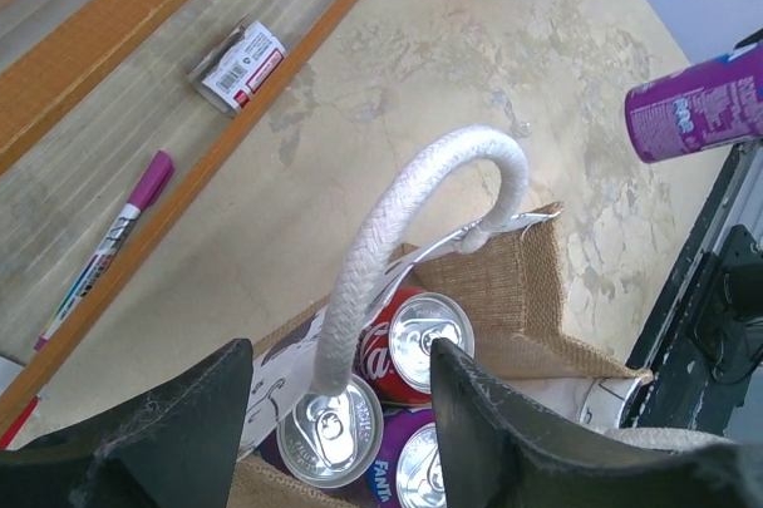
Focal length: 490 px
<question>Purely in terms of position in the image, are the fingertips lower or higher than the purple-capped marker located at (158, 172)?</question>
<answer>The fingertips are lower in the image.</answer>
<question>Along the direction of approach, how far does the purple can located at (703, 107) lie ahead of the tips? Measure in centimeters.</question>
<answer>Close to 23.7cm.</answer>
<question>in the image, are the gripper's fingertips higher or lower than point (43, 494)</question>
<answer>The gripper's fingertips are higher in the image.</answer>
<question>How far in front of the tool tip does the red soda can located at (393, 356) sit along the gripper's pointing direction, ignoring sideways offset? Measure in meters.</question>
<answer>0.054m.</answer>
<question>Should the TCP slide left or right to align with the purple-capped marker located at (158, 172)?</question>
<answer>My answer: left.</answer>
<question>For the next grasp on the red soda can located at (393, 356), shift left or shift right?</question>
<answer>Easy: right.</answer>
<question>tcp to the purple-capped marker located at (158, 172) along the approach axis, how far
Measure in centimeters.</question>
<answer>Still 17.7cm.</answer>
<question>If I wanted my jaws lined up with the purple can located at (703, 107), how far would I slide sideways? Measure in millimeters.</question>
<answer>252mm right to line up with the purple can located at (703, 107).</answer>
